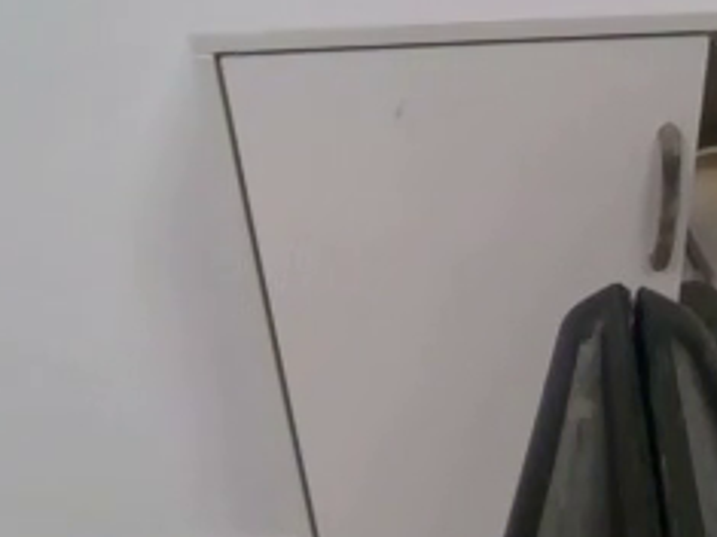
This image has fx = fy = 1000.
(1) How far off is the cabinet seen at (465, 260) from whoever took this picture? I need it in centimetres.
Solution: 57.6 centimetres.
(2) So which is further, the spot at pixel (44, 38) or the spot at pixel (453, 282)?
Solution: The spot at pixel (44, 38).
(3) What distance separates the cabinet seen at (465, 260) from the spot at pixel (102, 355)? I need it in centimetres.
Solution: 45.7 centimetres.
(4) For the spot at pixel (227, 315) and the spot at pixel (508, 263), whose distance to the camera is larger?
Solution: The spot at pixel (227, 315).
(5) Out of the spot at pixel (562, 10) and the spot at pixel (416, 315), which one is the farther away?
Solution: The spot at pixel (416, 315).
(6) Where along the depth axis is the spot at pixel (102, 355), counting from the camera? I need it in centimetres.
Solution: 92.6 centimetres.
